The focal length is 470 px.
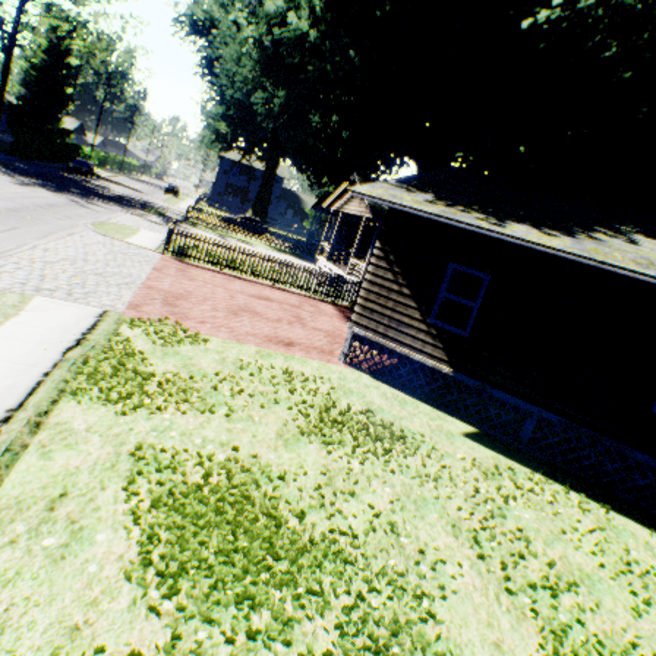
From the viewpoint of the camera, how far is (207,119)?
5597cm

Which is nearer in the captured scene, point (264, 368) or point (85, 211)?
point (264, 368)

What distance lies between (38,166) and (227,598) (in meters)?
49.8

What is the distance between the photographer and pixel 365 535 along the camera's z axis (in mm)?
6057

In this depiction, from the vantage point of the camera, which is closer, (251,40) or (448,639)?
(448,639)

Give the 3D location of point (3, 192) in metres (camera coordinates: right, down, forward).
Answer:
(-15.66, -6.62, 22.62)

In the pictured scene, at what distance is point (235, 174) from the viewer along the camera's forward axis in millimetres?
71989

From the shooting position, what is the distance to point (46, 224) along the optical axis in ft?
60.1

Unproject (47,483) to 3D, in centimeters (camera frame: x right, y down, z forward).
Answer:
(-298, 164, 519)

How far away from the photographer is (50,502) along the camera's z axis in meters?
4.95

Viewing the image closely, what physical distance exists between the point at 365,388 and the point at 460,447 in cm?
270

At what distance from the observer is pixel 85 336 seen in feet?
29.5

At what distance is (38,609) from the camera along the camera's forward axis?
12.7ft

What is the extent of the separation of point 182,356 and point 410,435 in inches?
195

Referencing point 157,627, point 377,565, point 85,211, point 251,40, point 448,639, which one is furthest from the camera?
point 85,211

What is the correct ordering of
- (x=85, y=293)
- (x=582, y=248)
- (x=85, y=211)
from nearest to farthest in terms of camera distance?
(x=582, y=248), (x=85, y=293), (x=85, y=211)

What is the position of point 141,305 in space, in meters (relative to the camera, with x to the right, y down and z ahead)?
(-4.85, -0.63, 12.30)

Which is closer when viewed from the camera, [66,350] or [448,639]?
[448,639]

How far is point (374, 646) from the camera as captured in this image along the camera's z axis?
4548 mm

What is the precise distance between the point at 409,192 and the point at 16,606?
35.3 feet

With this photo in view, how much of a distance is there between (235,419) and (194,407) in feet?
2.27

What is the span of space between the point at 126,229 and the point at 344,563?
21872mm

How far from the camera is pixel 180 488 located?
5808mm
